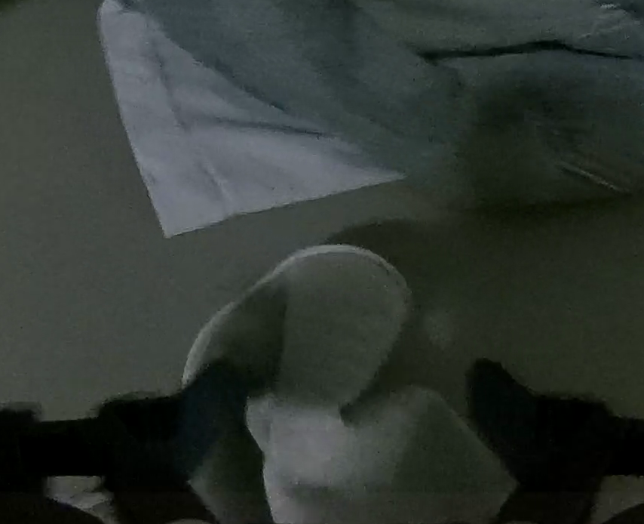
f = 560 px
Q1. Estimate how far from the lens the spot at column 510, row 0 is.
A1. approx. 18.3 cm

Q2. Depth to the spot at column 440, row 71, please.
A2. approx. 20.7 cm

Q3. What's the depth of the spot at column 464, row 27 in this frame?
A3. approx. 19.3 cm

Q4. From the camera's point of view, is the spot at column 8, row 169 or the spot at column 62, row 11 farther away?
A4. the spot at column 62, row 11

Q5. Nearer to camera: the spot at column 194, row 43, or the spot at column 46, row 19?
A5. the spot at column 194, row 43

